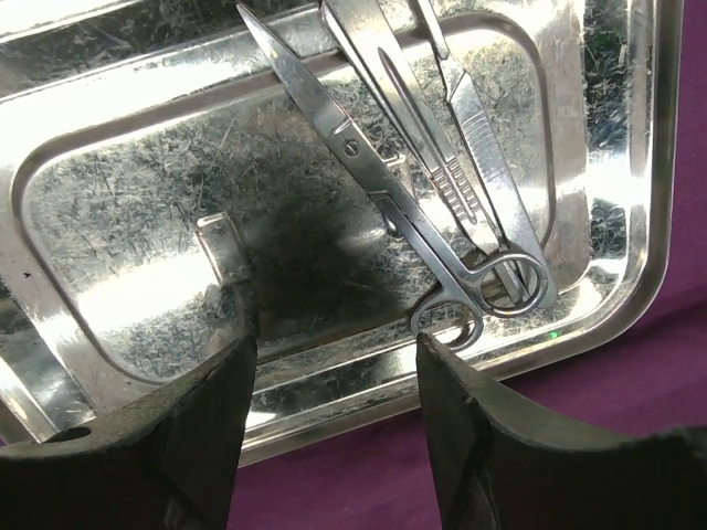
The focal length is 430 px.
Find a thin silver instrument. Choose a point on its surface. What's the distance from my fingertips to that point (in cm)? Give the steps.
Where the fingertips would meet: at (336, 339), depth ~ 14.8 cm
Thin silver instrument: at (470, 115), depth ~ 13.7 cm
Forward = object depth - fingertip depth = 13.7 - 14.8 = -1.1 cm
Right of the fingertips ~ 4.3 cm
Down from the fingertips ~ -7.3 cm
Straight-line distance = sqrt(forward**2 + right**2 + down**2) = sqrt((-1.1)**2 + 4.3**2 + (-7.3)**2) = 8.5 cm
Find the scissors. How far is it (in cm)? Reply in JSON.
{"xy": [460, 282], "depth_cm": 16.1}
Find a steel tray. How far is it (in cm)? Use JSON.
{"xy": [150, 131], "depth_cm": 12.5}
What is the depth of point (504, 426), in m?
0.071
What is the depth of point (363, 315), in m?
0.161
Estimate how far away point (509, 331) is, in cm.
17.5
